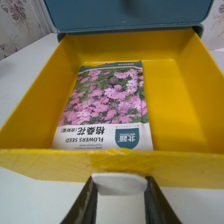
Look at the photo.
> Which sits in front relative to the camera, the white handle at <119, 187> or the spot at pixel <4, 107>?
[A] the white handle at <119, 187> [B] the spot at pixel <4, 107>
[A]
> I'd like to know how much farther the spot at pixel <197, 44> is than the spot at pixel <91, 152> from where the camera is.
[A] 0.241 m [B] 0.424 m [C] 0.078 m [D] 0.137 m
[C]
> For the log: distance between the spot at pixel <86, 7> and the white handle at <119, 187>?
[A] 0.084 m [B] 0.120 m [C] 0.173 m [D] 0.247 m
[C]
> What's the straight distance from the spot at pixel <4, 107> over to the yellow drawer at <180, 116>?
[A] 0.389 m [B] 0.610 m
[A]
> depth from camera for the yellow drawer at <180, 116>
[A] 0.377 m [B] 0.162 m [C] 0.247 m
[B]
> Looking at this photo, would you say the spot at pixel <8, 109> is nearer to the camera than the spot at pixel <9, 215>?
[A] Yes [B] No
[B]
